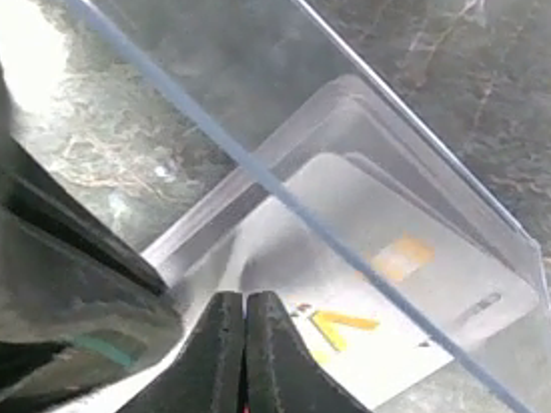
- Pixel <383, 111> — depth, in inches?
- About 6.7 in
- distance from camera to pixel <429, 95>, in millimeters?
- About 166 mm
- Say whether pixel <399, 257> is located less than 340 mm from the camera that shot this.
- Yes
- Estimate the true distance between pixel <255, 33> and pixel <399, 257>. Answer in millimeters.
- About 54 mm
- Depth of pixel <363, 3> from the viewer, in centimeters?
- About 16.0 cm
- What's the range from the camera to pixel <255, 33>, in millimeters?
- About 166 mm
